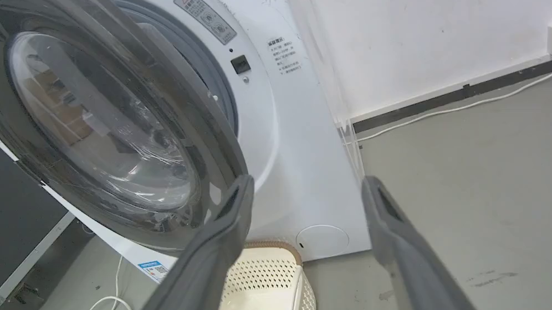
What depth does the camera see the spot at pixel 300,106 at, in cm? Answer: 40.3 cm or so.
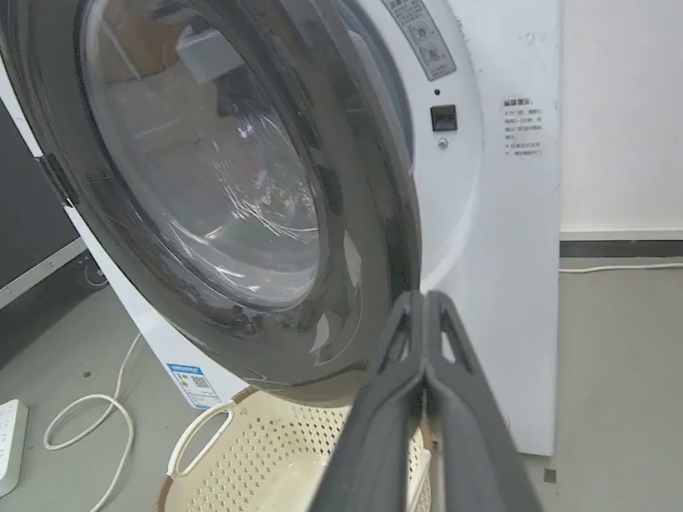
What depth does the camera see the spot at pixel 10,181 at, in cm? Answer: 117.3 cm or so.
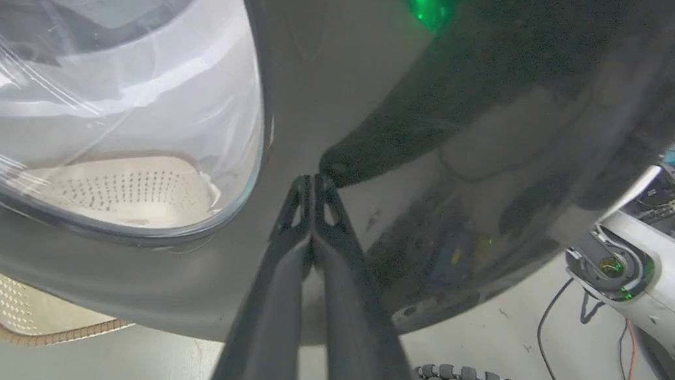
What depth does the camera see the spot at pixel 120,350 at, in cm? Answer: 46.5 cm or so.
